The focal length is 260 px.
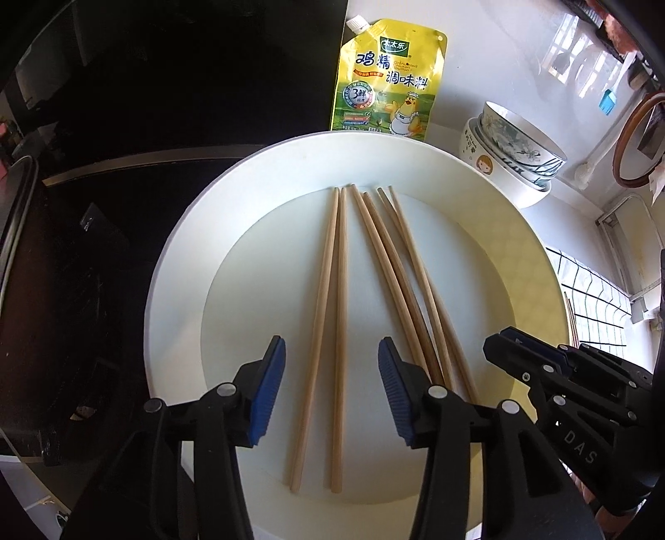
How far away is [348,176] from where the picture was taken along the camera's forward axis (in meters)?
0.211

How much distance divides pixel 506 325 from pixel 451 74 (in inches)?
11.67

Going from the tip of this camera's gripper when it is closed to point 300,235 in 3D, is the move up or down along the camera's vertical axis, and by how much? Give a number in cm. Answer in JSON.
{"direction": "up", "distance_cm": 6.9}

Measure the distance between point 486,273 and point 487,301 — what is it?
0.029 m

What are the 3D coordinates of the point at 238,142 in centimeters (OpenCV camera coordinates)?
(-10.9, -15.7, 25.1)

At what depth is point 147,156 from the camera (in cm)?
24.8

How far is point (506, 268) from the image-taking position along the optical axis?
199mm

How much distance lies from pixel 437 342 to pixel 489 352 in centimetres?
4.5

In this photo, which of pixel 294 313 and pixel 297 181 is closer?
pixel 294 313

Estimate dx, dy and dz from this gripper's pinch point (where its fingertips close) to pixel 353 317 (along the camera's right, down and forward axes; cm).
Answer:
(1.5, -0.7, 4.5)

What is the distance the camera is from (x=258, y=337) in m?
0.163

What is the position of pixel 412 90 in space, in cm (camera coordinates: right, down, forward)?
(9.4, -22.1, 23.0)

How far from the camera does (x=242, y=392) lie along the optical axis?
7.8 centimetres

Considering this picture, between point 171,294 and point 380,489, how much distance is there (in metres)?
0.184

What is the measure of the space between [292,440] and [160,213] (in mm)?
243

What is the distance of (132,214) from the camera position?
21.2cm

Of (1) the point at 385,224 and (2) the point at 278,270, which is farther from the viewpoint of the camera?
(1) the point at 385,224

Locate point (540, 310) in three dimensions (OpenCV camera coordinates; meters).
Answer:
(0.178, 0.027, 0.163)

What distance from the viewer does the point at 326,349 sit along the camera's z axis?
16.4 centimetres

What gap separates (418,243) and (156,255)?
237 millimetres

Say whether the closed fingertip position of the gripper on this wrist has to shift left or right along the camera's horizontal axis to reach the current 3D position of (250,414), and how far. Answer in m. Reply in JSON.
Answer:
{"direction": "left", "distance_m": 0.026}

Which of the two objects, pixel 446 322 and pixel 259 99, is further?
pixel 259 99

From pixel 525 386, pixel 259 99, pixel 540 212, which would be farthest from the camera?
pixel 540 212

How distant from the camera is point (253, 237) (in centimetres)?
19.1

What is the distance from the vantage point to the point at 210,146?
0.252 meters

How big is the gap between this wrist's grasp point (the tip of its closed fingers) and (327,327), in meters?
0.040

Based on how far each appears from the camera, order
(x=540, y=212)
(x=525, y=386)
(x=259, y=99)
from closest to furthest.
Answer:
(x=525, y=386) < (x=259, y=99) < (x=540, y=212)
